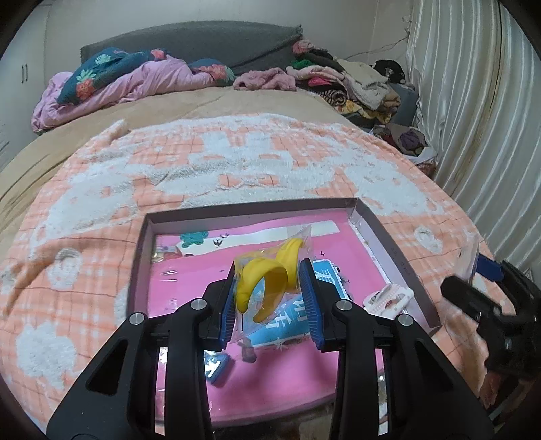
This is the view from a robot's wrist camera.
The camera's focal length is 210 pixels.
Query: Does the white hair clip at (389,298) appear closer to the camera than the shallow pink-lined box at (396,252) in this picture?
Result: Yes
Query: dist the shallow pink-lined box at (396,252) to the pink floor at (189,271)? In cm, please.
Result: 25.5
Query: Kindly provide the distance between the surface at (353,294) and the blue printed packet at (291,318). In cm, please.
Result: 8.2
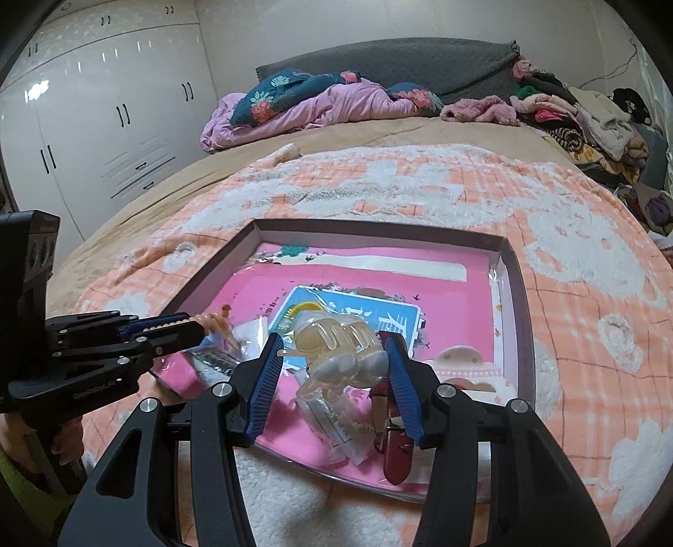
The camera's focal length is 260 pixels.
Query: Does the shallow box at (515,295) appear closer to the camera than the surface at (245,419) in this picture?
Result: No
Query: dist the surface at (330,327) to the shallow box at (515,295)? In cm, please.
Result: 16.6
Query: Kindly provide the distance between the surface at (272,120) and the surface at (231,99). In cm, please.
Result: 47.7
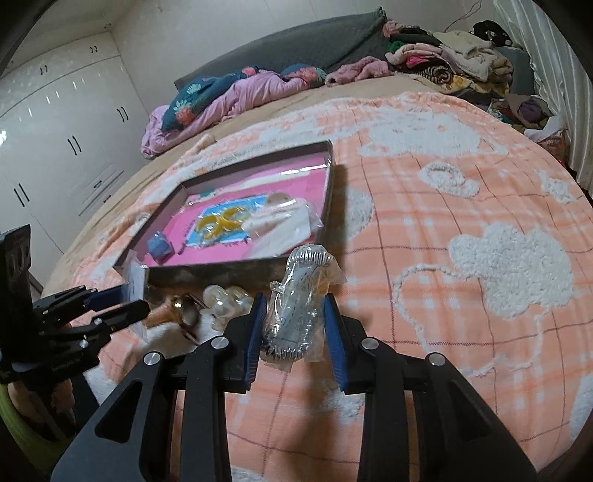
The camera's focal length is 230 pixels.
Query: Does the surface at (432,260) appear closer to the camera than the surface at (387,76) in this picture?
Result: Yes
Query: dist the orange-and-white checked blanket at (463,223) to the surface at (293,193)? In cm, please.
Result: 20.9
Query: Kindly provide the distance between the surface at (420,191) and the surface at (432,260). In cm, please.
Result: 9.5
